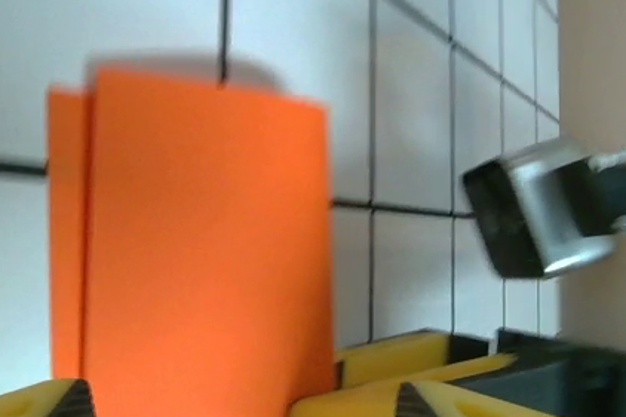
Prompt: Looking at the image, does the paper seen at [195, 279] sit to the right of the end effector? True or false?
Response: false

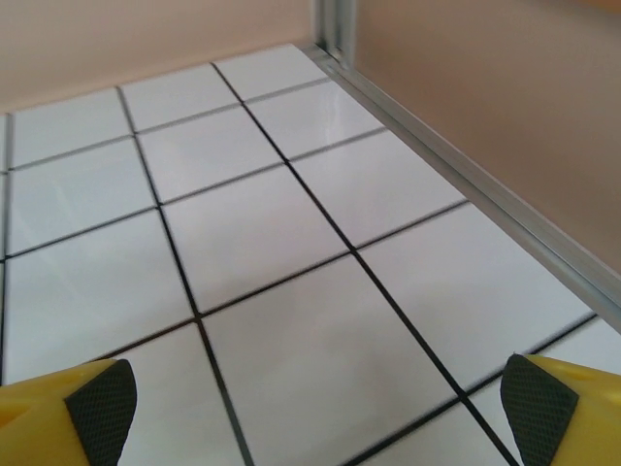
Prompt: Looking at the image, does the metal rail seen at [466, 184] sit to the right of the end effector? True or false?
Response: true

